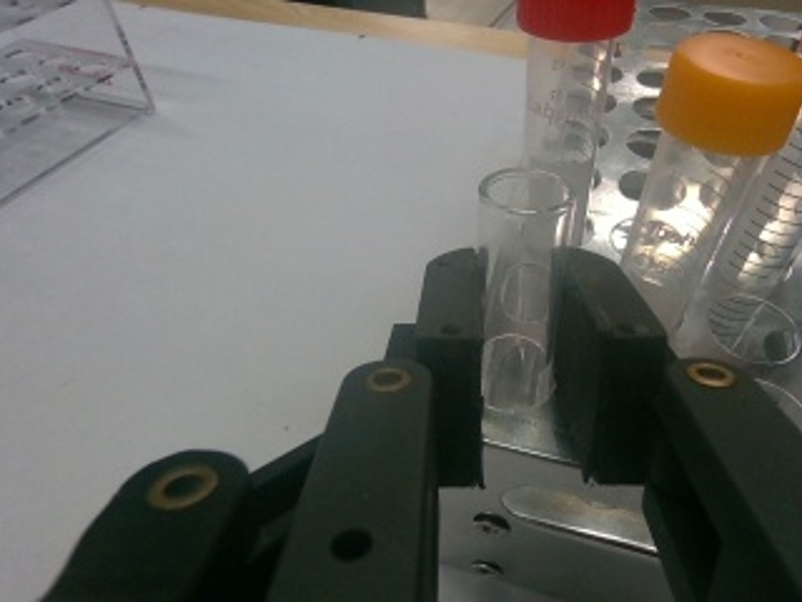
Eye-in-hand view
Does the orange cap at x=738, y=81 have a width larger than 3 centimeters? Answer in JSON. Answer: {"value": false}
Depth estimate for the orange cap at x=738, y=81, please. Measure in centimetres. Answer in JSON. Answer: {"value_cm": 7.7}
